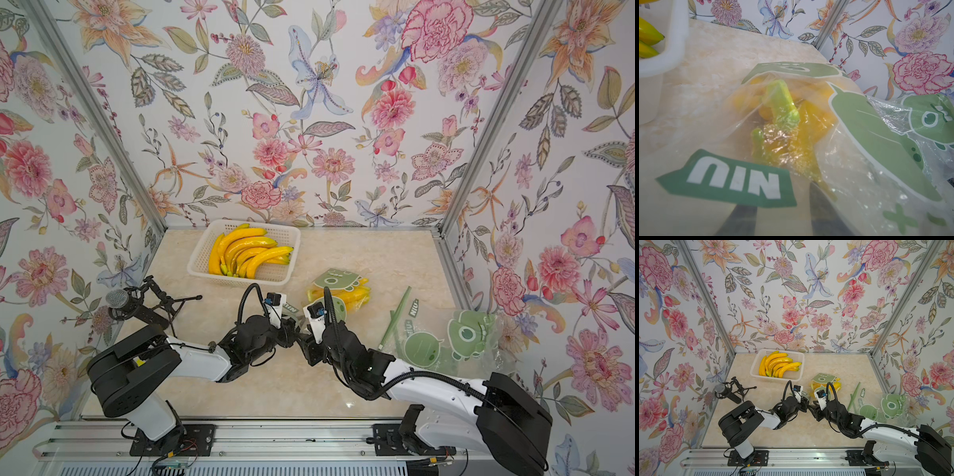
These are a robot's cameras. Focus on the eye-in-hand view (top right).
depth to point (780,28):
53 centimetres
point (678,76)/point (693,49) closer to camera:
point (678,76)
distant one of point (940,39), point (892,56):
point (892,56)
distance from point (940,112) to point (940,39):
22 centimetres
